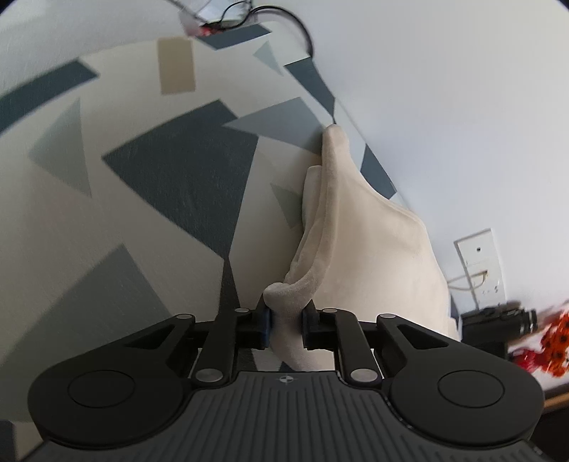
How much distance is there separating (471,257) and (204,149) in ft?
1.975

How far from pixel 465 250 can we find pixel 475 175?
7.45 inches

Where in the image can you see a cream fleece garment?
(370, 242)

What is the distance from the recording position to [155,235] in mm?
149

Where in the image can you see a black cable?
(302,26)

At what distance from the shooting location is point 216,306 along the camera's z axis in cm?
16.4

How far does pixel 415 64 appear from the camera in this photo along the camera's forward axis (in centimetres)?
31.6

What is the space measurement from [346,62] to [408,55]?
0.103 metres

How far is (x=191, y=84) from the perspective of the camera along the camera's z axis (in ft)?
0.664

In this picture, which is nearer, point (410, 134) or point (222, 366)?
point (222, 366)

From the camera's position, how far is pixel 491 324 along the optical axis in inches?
21.86

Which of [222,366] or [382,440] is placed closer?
[382,440]

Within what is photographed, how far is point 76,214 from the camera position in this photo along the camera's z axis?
11.5cm

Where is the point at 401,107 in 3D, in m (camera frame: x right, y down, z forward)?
(0.194, -0.219, 0.377)

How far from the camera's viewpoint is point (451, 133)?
36.8 centimetres

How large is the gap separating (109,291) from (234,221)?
0.103 meters

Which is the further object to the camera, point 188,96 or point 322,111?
point 322,111

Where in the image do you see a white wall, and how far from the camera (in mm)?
(444, 106), 343 mm

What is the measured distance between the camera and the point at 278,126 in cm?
27.0

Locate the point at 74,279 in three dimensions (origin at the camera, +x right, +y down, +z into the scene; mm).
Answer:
(-109, 20, 106)
